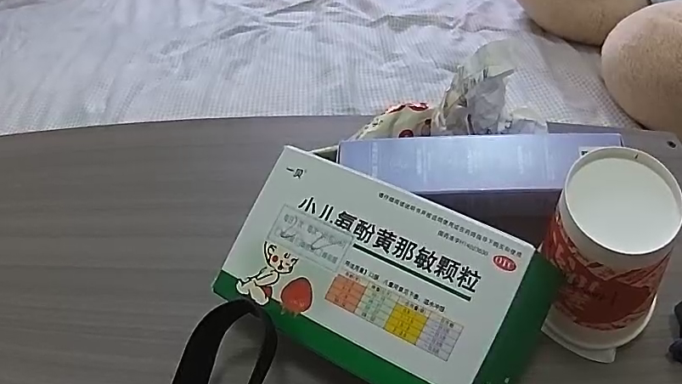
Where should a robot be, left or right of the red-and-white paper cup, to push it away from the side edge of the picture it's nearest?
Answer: right
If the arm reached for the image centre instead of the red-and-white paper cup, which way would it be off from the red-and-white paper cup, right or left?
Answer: left
